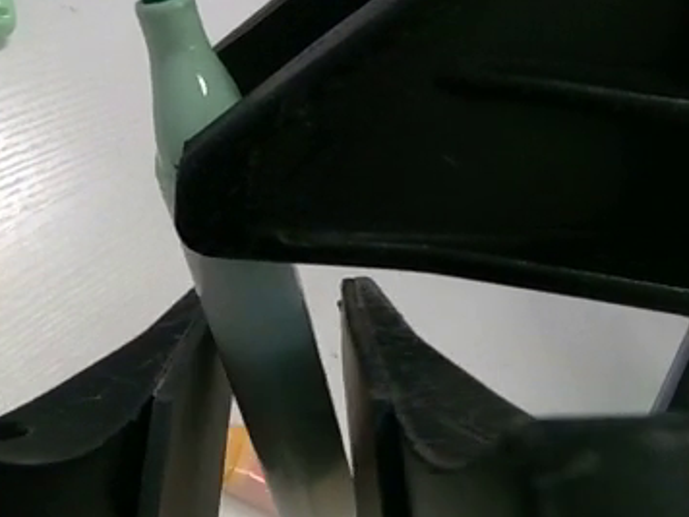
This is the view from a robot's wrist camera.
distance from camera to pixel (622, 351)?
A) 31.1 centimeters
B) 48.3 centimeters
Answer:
B
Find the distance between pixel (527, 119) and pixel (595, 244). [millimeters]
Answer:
18 millimeters
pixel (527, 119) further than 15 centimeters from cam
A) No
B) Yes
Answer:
A
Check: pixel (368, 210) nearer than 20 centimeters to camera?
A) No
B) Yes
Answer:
B
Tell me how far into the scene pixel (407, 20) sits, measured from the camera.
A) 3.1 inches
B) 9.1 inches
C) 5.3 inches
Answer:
A
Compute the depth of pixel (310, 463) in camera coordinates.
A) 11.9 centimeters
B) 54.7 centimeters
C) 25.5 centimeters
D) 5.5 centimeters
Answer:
A
